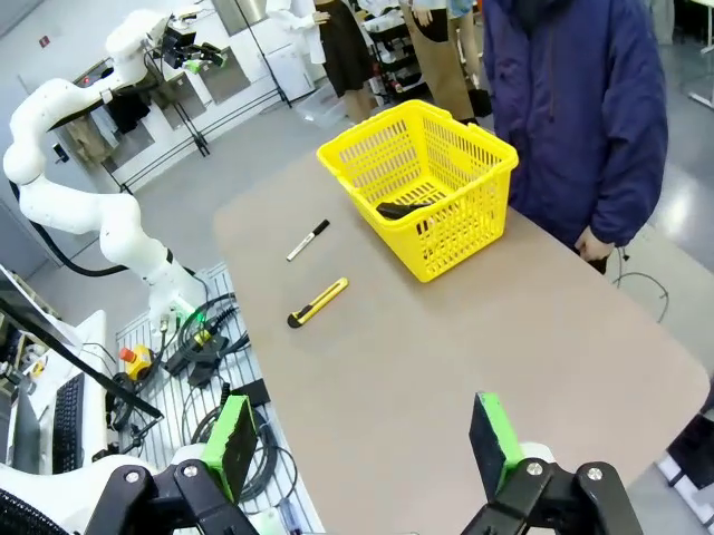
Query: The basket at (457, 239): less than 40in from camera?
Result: Yes
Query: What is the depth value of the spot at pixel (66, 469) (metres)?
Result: 0.789m
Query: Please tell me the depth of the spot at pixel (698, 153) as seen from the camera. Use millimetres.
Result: 1792mm
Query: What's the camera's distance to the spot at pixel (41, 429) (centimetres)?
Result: 92.7cm
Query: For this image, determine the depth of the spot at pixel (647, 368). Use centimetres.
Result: 48.6cm
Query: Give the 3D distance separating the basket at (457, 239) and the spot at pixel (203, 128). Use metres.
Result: 4.002m
